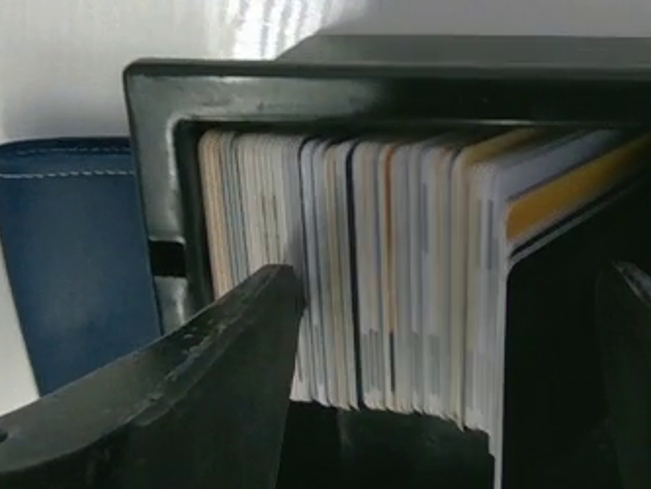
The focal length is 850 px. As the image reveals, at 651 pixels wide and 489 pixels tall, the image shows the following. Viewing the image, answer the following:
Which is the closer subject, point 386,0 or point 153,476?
point 153,476

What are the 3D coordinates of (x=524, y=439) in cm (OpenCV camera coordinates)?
(3.8, 3.6, 15.8)

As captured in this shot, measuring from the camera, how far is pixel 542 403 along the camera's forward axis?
0.154 metres

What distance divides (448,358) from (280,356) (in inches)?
1.41

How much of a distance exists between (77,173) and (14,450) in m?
0.162

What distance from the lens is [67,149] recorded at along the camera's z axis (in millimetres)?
234

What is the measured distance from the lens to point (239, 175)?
0.499 feet

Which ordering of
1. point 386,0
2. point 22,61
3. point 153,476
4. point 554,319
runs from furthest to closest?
point 22,61
point 386,0
point 554,319
point 153,476

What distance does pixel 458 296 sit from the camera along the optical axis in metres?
0.151

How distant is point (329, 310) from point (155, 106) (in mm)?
48

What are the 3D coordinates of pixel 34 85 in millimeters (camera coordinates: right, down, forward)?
(-77, -44, 240)

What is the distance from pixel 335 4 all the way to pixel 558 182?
0.309 ft

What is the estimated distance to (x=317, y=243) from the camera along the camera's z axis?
156 millimetres

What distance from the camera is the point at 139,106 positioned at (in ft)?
0.484

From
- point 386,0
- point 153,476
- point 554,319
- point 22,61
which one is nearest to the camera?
point 153,476

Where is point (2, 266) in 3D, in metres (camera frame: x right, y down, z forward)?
(-0.093, 0.006, 0.267)

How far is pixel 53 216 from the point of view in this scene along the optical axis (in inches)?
9.25

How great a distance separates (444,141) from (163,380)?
0.067m

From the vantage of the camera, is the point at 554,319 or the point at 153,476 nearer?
the point at 153,476

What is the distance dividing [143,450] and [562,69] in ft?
0.287

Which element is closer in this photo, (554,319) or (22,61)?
(554,319)

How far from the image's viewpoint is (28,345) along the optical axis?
256mm

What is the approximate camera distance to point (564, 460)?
0.519ft
